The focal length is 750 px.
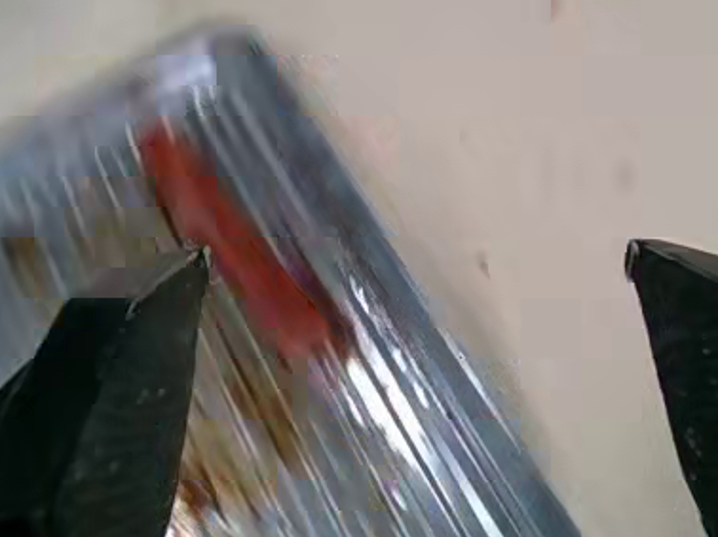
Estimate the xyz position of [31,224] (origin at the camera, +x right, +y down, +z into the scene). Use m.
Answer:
(-0.096, -0.013, 0.223)

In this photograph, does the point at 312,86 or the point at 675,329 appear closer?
the point at 675,329

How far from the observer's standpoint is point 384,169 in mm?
211

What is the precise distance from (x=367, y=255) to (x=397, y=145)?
3.7cm

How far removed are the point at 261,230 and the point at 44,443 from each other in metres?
0.15

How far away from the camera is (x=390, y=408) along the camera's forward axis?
182mm

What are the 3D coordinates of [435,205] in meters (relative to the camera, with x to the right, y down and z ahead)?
(0.021, -0.017, 0.205)

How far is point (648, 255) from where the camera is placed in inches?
3.80

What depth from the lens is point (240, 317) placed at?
199 mm

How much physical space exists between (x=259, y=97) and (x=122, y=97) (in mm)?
47

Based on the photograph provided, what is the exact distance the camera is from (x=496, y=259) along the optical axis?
195 millimetres

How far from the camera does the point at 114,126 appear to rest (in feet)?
0.76

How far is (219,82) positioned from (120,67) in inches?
1.55

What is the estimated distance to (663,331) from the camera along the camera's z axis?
0.305 feet

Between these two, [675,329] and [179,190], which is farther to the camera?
[179,190]

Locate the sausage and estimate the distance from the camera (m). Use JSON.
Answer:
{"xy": [240, 245], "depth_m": 0.207}

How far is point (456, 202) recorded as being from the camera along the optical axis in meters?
0.20

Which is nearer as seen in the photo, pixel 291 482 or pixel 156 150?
pixel 291 482
